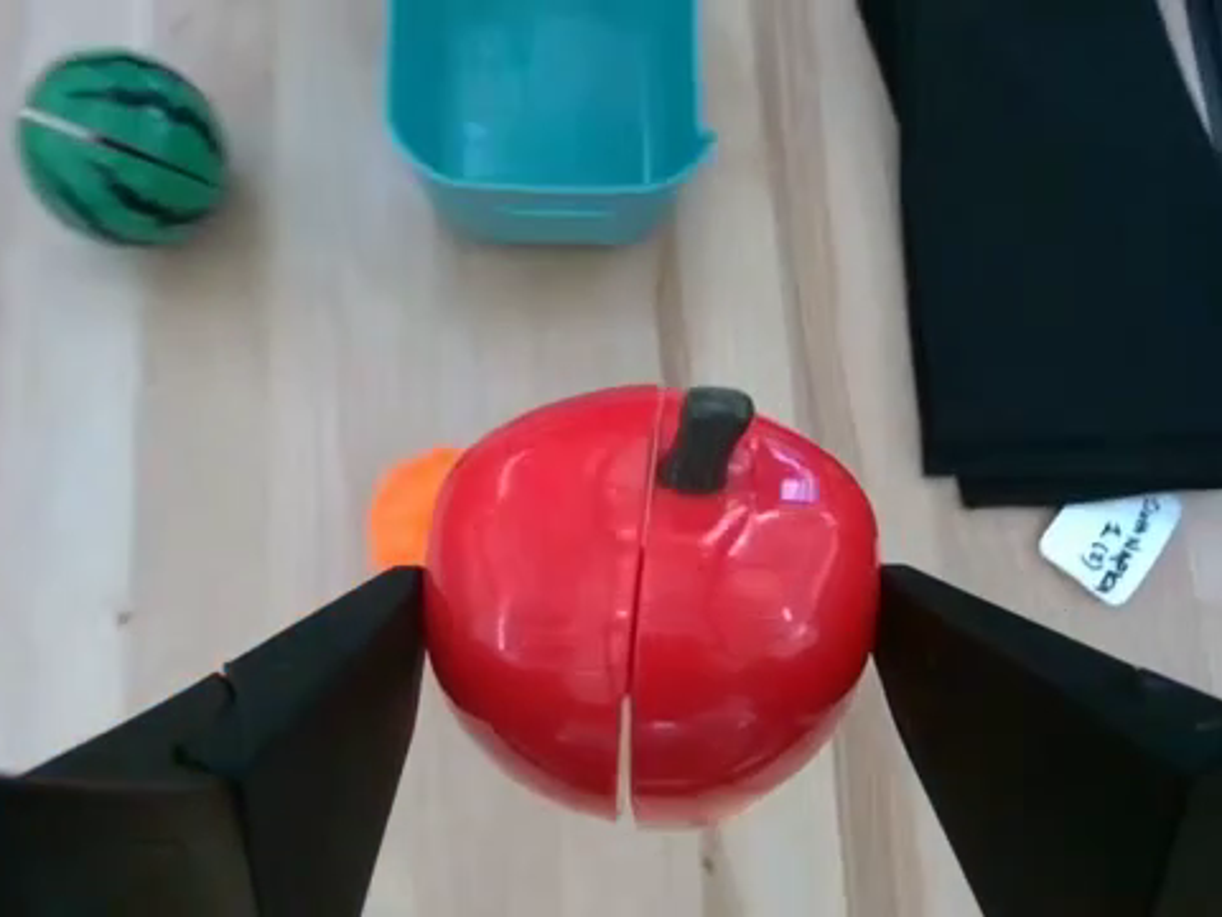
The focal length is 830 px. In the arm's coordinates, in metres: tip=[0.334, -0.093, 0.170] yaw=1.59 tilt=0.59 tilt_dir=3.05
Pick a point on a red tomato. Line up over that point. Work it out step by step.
Red tomato: at (653, 599)
Where the gripper would land: (658, 609)
Offset right in the picture ~ -0.004 m
Offset up in the picture ~ -0.001 m
Picture right, in the arm's axes = (cos(yaw), sin(yaw)) = (cos(1.59), sin(1.59)) = (-0.019, 1.000)
Picture up, in the arm's axes = (-sin(yaw), cos(yaw)) = (-1.000, -0.019)
Move = offset right * picture right + offset up * picture up = -0.004 * (-0.019, 1.000) + (-0.001) * (-1.000, -0.019) = (0.001, -0.004) m
Target = tip + move = (0.334, -0.093) + (0.001, -0.004) = (0.335, -0.097) m
Distance to move = sqrt(0.001**2 + (-0.004)**2) = 0.004 m
Already lined up (within 0.02 m)? 0.004 < 0.02, so yes
